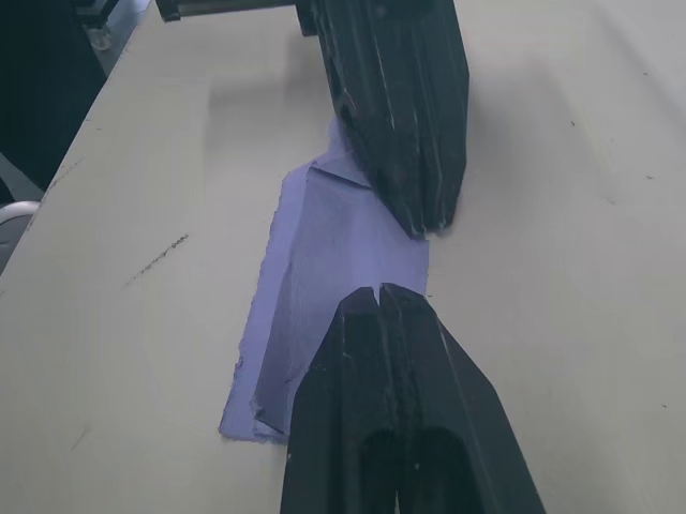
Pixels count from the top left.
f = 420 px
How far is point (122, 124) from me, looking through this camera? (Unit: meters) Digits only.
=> 0.138
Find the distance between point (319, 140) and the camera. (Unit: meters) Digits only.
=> 0.131
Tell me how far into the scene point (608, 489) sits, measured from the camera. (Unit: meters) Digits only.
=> 0.082
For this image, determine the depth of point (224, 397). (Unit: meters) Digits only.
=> 0.091
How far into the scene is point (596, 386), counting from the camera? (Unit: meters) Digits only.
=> 0.092
